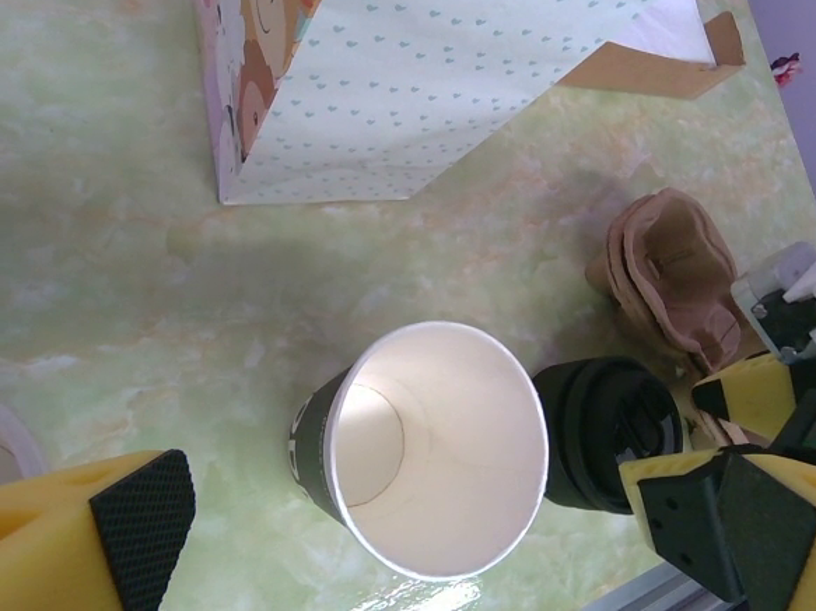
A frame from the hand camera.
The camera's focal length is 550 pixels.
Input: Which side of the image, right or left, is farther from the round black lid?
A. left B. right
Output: A
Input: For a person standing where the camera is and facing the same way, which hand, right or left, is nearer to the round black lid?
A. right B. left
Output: A
